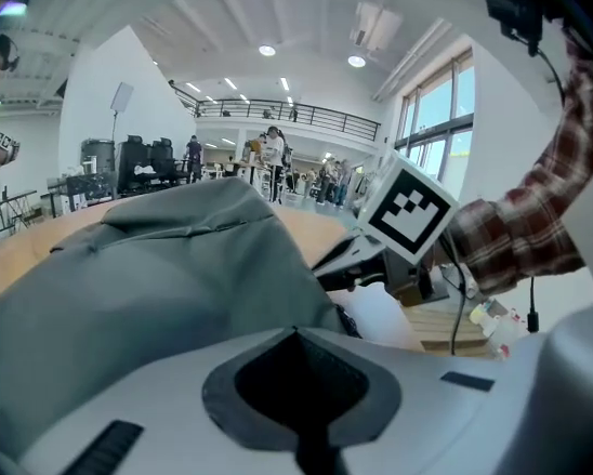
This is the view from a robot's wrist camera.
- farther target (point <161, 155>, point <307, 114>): Point <307, 114>
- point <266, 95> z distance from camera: 497 centimetres
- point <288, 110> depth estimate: 522 centimetres
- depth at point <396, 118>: 423 centimetres
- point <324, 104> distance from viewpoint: 509 centimetres
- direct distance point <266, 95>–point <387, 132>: 451 centimetres
